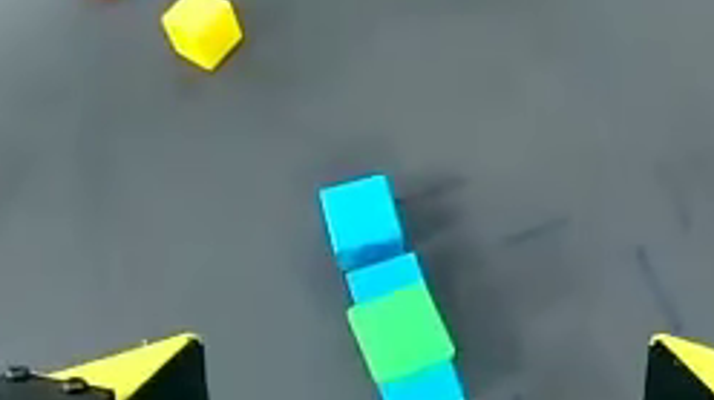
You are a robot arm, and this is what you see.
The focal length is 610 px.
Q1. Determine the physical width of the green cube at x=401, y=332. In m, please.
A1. Just about 0.029 meters.

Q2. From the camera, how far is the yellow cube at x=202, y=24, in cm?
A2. It's 30.9 centimeters away.

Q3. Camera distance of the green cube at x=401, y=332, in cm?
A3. Its depth is about 20.5 centimeters.

